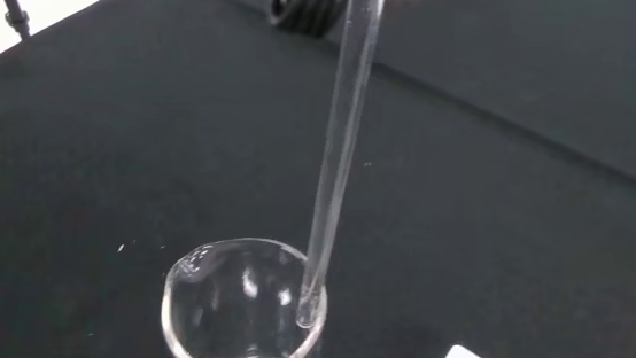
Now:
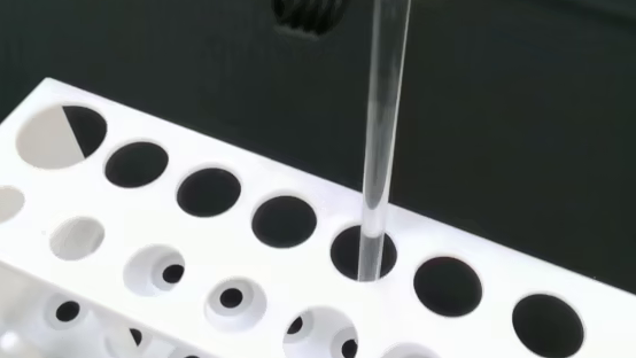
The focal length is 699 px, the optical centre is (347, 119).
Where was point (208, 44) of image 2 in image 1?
[510, 271]
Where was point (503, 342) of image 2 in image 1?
out of view
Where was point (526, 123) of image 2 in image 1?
out of view
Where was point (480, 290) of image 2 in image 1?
out of view
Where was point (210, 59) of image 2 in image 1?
[514, 289]
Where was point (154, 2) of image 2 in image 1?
[455, 218]
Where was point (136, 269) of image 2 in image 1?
out of view
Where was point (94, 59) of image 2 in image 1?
[408, 270]
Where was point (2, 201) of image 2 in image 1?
out of view
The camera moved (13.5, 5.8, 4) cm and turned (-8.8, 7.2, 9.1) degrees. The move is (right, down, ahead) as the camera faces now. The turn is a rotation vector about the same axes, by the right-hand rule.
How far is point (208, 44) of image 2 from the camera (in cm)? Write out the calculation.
Match in image 1: (510, 271)
Lens distortion: small
Without the rotation = (510, 271) rotated by (8.8, -7.2, -9.1) degrees = (430, 140)
Disparity in x = 430 - 208 = 222 px
Pixels from centre = 430 - 347 = 83 px
Depth = (focal length * move right - pixels from centre * move ahead) / disparity = (699 * 13.5 - 83 * 4) / 222 = (9436.5 - 332) / 222 = 9104.5 / 222 = 41.0 cm
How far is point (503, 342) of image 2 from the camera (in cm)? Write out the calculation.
Match in image 1: out of view, so can't triangulate
Estimated depth: about 21.0 cm
